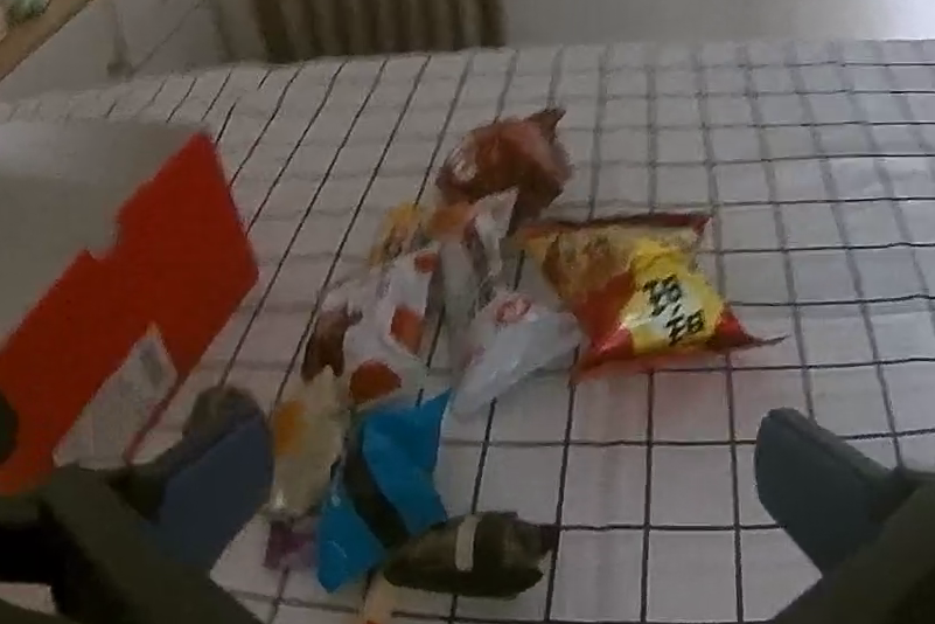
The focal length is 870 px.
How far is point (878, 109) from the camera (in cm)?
58.7
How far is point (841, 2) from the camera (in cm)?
129.3
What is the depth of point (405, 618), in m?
0.315
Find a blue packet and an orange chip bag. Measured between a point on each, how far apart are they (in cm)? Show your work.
Blue packet: pixel (384, 498), depth ~ 31.6 cm
Orange chip bag: pixel (630, 282), depth ~ 37.9 cm
Offset across the image ~ 12.7 cm
Depth offset = 37.9 - 31.6 = 6.3 cm
Total distance = sqrt(offset across the image**2 + depth offset**2) = sqrt(12.7**2 + 6.3**2) = 14.2 cm
